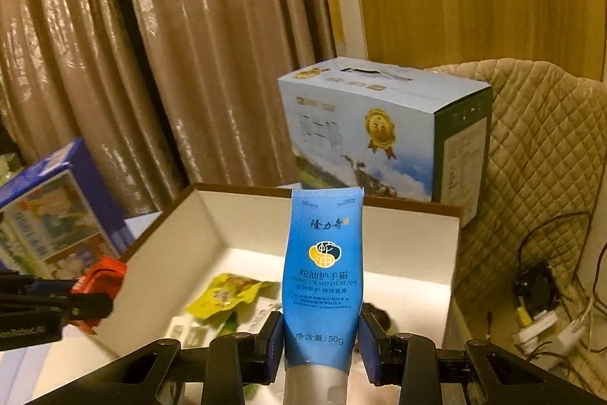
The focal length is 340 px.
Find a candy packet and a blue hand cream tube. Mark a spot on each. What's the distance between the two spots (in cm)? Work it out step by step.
Candy packet: pixel (100, 284), depth ~ 21.2 cm
Blue hand cream tube: pixel (323, 271), depth ~ 15.8 cm
Difference across the image ~ 16.6 cm
Depth difference = 21.2 - 15.8 = 5.4 cm
Distance = sqrt(difference across the image**2 + depth difference**2) = sqrt(16.6**2 + 5.4**2) = 17.5 cm
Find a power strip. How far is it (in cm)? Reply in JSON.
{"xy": [544, 320], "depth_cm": 58.4}
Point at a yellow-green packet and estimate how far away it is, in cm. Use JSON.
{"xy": [227, 293], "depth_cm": 38.5}
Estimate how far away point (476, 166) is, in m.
0.38
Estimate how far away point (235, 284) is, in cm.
40.0
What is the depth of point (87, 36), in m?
1.00
